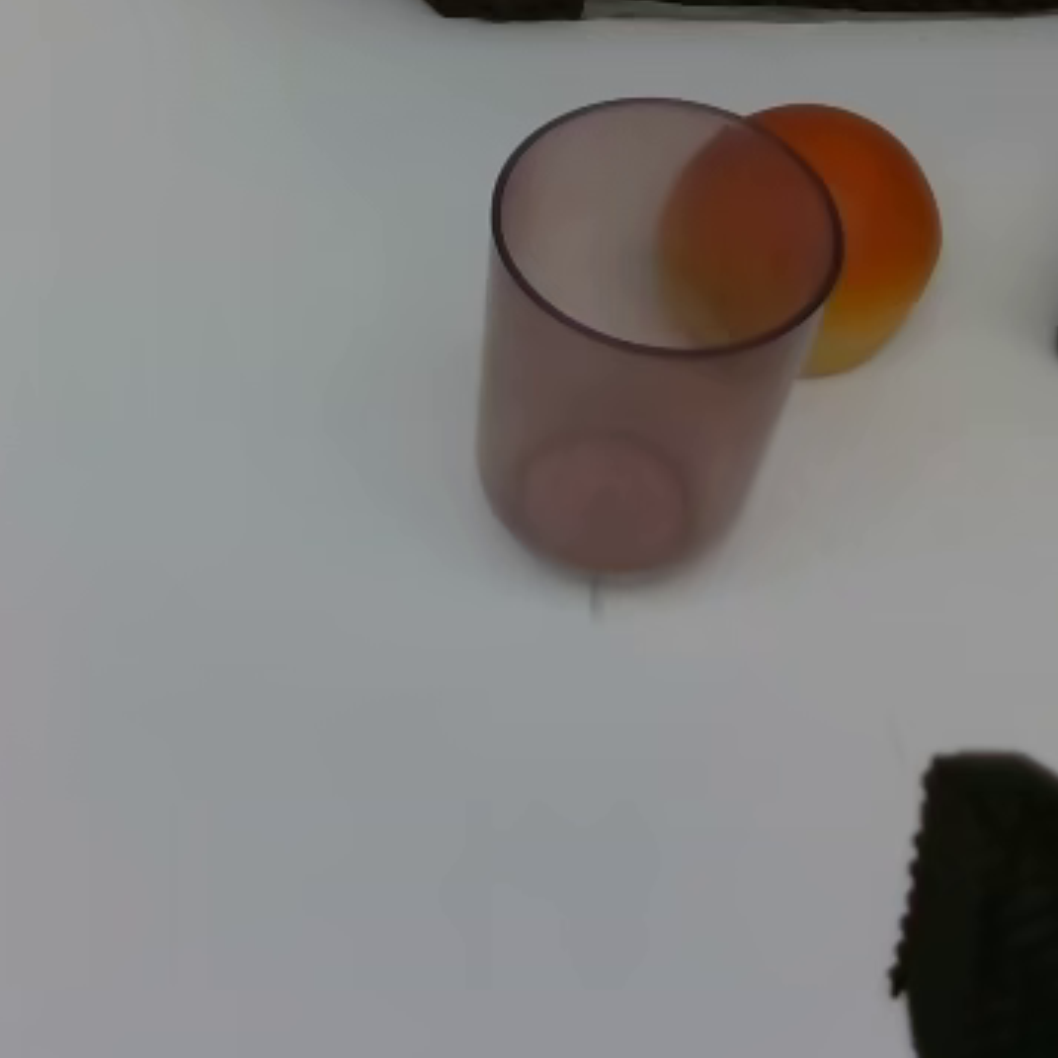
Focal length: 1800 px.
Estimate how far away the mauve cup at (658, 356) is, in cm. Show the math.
Physical size ≈ 10.6 cm
Edge pixels: (645, 570), (675, 103)
Size in the image = √((675 - 645)² + (570 - 103)²) = 468 px
Depth = focal length × physical size / size in the image = 1800 × 10.6 / 468 = 40.8 cm
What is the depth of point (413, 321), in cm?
47.4
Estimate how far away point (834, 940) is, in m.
0.377
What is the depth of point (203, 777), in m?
0.401
